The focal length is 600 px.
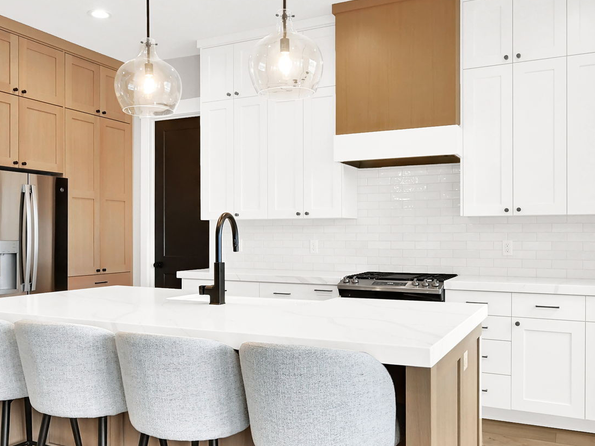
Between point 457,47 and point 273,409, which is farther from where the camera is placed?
point 457,47

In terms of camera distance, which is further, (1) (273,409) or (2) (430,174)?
(2) (430,174)

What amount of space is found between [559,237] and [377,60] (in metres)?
1.67

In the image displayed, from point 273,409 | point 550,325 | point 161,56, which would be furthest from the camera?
point 161,56

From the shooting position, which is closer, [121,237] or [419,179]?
[419,179]

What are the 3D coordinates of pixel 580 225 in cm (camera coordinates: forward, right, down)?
(388, 182, 2)

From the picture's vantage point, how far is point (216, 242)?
7.84 ft

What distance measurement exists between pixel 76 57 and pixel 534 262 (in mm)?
3970

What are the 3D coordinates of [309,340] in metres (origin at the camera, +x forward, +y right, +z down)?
(1.67, 0.03, 0.33)

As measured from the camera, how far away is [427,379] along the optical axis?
1644 mm

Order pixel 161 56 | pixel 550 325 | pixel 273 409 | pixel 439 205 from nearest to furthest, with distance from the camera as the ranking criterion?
1. pixel 273 409
2. pixel 550 325
3. pixel 439 205
4. pixel 161 56

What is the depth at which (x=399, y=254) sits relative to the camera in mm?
4402

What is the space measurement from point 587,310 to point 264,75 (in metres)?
2.26

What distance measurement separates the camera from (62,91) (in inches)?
196

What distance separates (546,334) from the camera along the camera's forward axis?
137 inches

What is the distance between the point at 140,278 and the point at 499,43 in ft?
12.1

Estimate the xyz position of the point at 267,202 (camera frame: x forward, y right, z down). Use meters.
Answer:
(4.60, -0.23, -0.16)

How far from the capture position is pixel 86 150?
5.18 m

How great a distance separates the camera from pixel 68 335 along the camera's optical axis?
1969 millimetres

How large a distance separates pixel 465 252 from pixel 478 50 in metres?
1.34

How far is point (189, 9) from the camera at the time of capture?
4.28m

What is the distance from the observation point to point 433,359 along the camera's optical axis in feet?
5.06

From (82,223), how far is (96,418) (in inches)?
114
